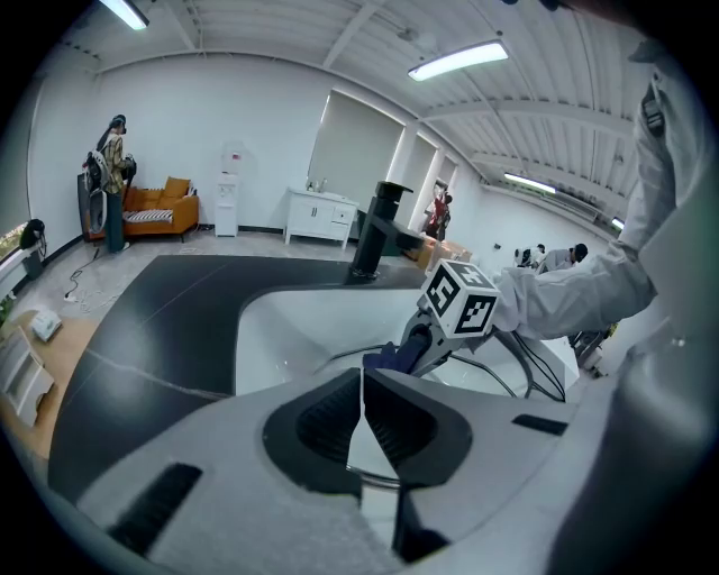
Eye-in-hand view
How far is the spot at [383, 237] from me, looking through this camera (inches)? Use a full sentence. The distance between the lens and the spot at [383, 237] is 11.8 inches.
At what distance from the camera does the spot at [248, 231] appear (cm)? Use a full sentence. The camera is separated from the spot at [248, 231] by 230.8 centimetres.
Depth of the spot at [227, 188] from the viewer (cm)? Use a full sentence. The distance from the camera to the spot at [227, 188] is 166.5 centimetres.
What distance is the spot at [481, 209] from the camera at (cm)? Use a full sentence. The camera is separated from the spot at [481, 209] by 396.6 centimetres.
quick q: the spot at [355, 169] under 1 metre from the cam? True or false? False.
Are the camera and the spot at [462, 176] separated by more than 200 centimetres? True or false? True.
